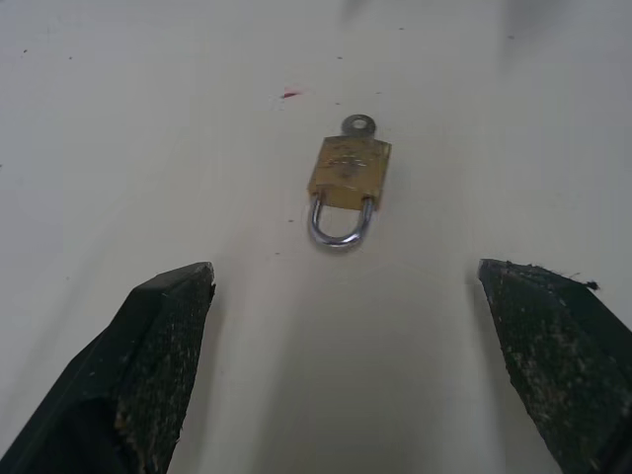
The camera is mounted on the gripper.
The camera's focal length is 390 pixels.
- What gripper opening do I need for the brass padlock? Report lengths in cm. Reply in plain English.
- 2.3 centimeters, roughly.
